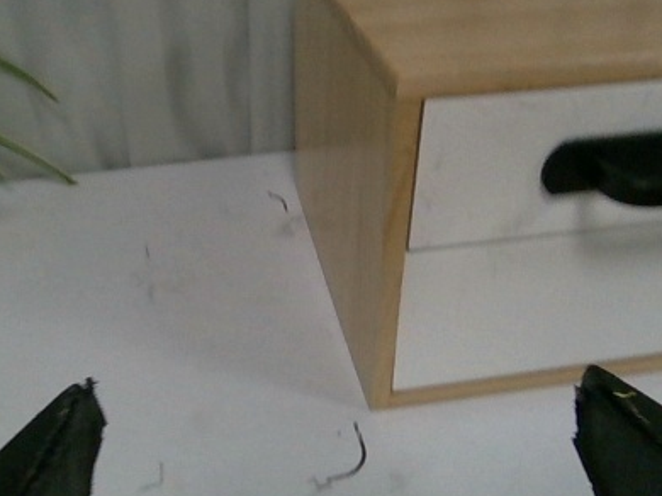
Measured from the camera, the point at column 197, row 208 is 56.5 cm away.
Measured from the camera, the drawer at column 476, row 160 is 31.1 cm away.
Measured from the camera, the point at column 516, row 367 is 40.6 cm away.
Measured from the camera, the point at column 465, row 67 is 29.1 cm away.
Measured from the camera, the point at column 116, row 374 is 41.0 cm away.
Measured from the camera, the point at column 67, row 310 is 45.4 cm away.
